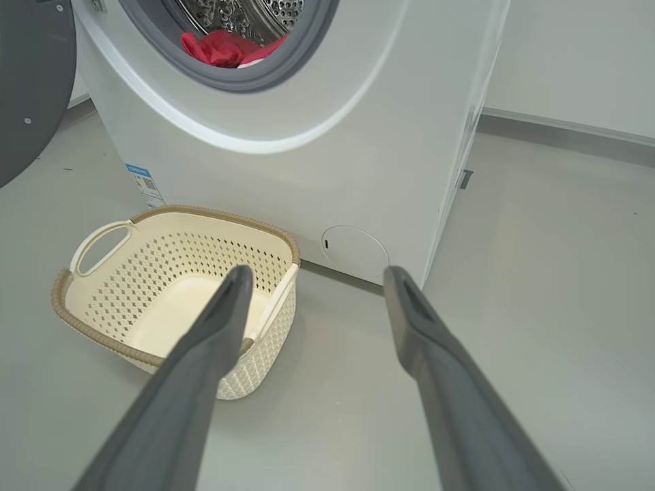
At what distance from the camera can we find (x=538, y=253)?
0.59m

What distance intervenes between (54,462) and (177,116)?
47.2 cm

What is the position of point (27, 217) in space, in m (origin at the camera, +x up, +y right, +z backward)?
(0.068, -0.698, -0.721)

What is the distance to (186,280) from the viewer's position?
557mm

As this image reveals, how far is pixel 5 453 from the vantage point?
34.3cm

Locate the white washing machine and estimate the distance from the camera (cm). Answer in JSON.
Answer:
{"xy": [291, 170], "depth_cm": 45.1}

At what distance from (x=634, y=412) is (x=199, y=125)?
0.67 metres

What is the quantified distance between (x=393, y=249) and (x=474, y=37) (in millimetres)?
250

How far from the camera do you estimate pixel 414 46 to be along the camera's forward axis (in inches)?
12.29

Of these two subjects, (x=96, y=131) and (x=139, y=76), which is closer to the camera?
(x=139, y=76)

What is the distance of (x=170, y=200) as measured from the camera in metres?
0.61

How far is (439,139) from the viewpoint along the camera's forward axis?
13.97 inches

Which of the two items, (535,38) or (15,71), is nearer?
(15,71)

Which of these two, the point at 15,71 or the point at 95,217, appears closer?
the point at 15,71

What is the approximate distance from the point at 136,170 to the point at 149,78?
0.19 m

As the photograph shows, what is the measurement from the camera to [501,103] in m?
0.86

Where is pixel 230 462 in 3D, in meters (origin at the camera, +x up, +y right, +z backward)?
(-0.241, -0.107, -0.344)

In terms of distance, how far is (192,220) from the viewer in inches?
19.84
